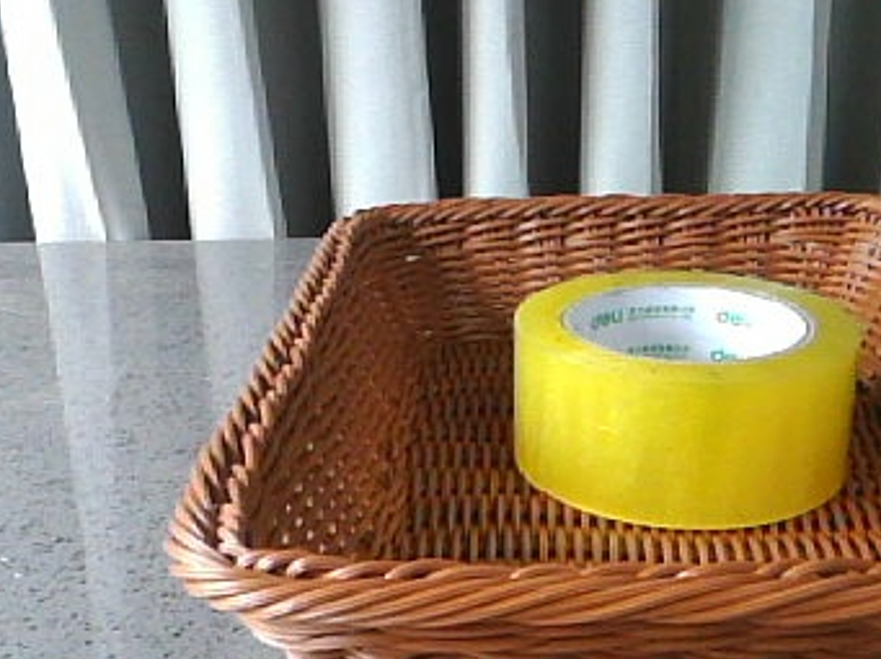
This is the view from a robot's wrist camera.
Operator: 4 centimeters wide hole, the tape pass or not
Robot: nope
